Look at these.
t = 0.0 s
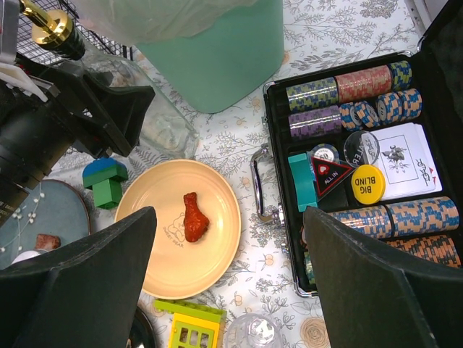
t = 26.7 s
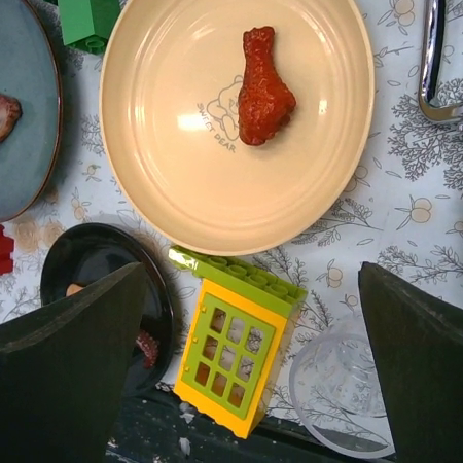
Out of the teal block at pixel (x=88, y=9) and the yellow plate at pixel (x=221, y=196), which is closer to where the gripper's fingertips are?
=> the yellow plate
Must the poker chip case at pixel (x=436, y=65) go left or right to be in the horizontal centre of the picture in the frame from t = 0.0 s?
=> left
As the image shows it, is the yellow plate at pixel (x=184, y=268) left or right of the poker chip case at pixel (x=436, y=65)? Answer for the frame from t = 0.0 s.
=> left
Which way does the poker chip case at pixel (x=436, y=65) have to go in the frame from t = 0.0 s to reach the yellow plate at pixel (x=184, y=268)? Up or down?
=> down
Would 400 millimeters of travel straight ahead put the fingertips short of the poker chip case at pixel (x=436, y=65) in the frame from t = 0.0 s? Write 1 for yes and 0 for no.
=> 0
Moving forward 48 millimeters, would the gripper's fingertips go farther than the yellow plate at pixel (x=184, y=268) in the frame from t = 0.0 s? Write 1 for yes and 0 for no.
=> 0
